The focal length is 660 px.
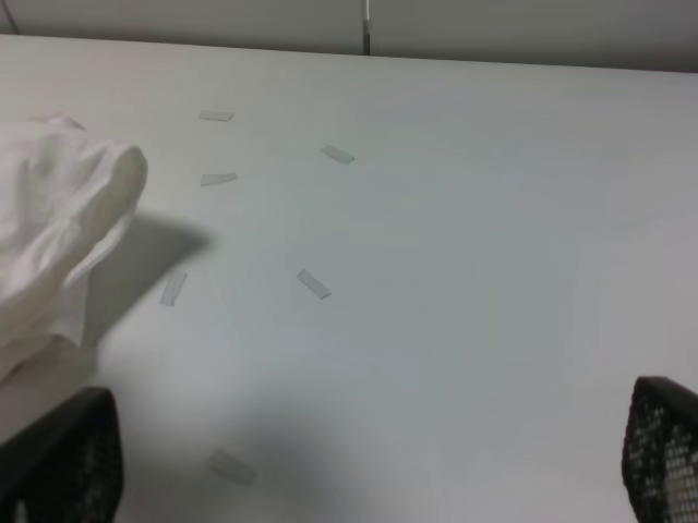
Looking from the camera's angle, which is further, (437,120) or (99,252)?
(437,120)

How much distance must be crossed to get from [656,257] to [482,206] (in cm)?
11.9

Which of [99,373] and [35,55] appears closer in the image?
[99,373]

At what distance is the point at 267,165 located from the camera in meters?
0.535

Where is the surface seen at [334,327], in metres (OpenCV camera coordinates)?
(-0.011, 0.039, 0.403)

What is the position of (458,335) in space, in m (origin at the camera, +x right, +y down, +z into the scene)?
(0.063, 0.043, 0.391)

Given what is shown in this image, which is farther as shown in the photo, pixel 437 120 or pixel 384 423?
pixel 437 120

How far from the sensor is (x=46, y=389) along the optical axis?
0.367 meters

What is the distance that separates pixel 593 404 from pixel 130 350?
26.1cm

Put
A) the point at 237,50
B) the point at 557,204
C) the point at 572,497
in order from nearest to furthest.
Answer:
the point at 572,497
the point at 557,204
the point at 237,50

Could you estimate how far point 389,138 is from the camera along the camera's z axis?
1.845 ft

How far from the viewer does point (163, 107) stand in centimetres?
59.9

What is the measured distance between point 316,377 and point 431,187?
0.192m

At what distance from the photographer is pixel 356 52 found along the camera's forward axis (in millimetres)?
672

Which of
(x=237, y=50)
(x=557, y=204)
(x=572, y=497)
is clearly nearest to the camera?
(x=572, y=497)

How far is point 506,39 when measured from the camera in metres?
0.642

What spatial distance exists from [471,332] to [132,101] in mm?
394

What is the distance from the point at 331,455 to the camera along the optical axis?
0.335 meters

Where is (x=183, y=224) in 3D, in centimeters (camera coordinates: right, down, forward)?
(-11.9, -2.7, 47.2)

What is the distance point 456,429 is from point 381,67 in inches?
15.72

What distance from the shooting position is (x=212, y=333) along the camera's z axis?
400mm

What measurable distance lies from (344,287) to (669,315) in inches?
7.74

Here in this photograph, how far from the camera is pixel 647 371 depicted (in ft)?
1.204
